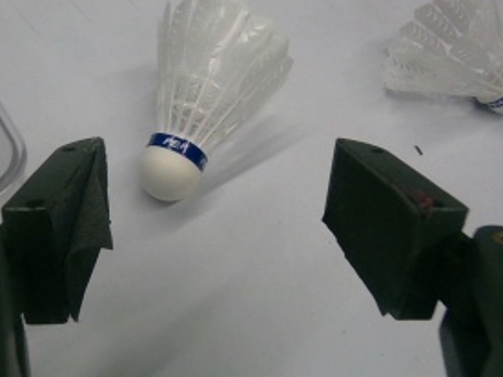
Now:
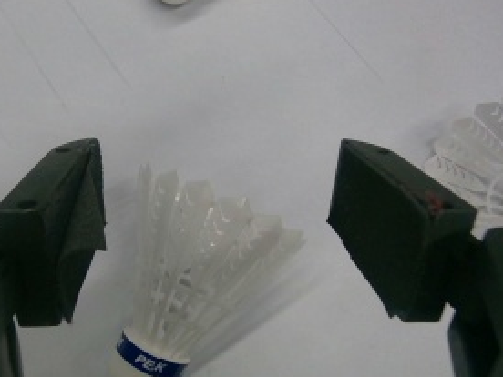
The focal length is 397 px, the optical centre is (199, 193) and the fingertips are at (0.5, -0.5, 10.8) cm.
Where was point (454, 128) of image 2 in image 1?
[401, 34]
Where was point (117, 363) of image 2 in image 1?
[148, 150]
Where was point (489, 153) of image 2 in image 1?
[431, 50]
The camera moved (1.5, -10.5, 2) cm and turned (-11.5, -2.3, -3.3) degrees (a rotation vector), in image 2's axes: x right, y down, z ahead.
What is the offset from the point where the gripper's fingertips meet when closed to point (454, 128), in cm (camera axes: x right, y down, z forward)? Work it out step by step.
In image 1: (401, 34)
Lens distortion: small
Corrected for the turn = (401, 34) rotated by (11.5, 2.3, 3.3) degrees = (458, -59)
Shift in y = -59 - 128 = -187 px
Pixels from centre = -59 - 193 = -252 px
Depth = (focal length * move down - pixels from centre * move ahead) / shift = (397 * (-10.5) - (-252) * 2) / (-187) = (-4168.5 - (-504)) / (-187) = -3664.5 / (-187) = 19.6 cm
Right of the camera = (x - centre x) * depth / focal length = (454 - 199) * 19.6 / 397 = 12.6 cm
Down from the camera = (y - centre y) * depth / focal length = (128 - 193) * 19.6 / 397 = -3.2 cm
From the fingertips = (right, down, depth) - fingertips = (12.6, -3.2, 19.6) - (0.5, -0.5, 10.8) = (12.1, -2.7, 8.8) cm
Between the fingers? no
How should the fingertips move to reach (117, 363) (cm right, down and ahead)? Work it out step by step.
In image 1: (148, 150)
Lens distortion: small
Corrected for the turn = (148, 150) rotated by (11.5, 2.3, 3.3) degrees = (167, 64)
Shift in y = 64 - 363 = -299 px
Pixels from centre = 64 - 193 = -129 px
Depth = (focal length * move down - pixels from centre * move ahead) / shift = (397 * (-10.5) - (-129) * 2) / (-299) = (-4168.5 - (-258)) / (-299) = -3910.5 / (-299) = 13.1 cm
Right of the camera = (x - centre x) * depth / focal length = (117 - 199) * 13.1 / 397 = -2.7 cm
Down from the camera = (y - centre y) * depth / focal length = (363 - 193) * 13.1 / 397 = 5.6 cm
From the fingertips = (right, down, depth) - fingertips = (-2.7, 5.6, 13.1) - (0.5, -0.5, 10.8) = (-3.2, 6.1, 2.3) cm
Between the fingers? no
